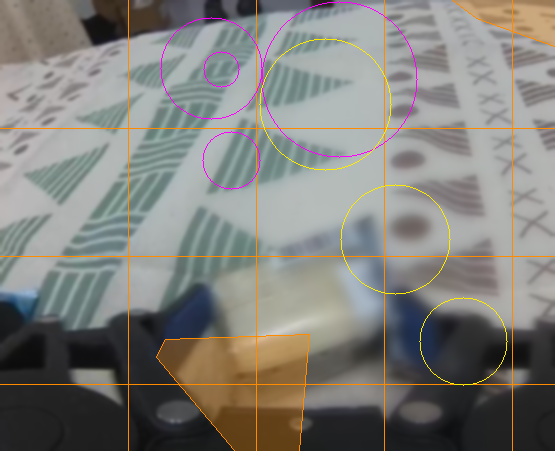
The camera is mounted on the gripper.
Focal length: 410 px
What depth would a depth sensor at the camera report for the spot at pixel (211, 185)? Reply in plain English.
Relative to the camera, the spot at pixel (211, 185) sits at a depth of 9 inches.
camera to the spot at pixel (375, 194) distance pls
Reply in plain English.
Looking through the camera, the spot at pixel (375, 194) is about 8 inches away.
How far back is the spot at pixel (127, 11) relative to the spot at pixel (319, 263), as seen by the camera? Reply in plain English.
Along the optical axis, the spot at pixel (127, 11) is offset behind the spot at pixel (319, 263) by 65 inches.
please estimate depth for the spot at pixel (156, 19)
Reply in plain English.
Looking through the camera, the spot at pixel (156, 19) is about 71 inches away.
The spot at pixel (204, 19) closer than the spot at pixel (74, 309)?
no
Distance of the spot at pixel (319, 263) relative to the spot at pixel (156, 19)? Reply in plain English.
The distance of the spot at pixel (156, 19) from the spot at pixel (319, 263) is about 81 inches.
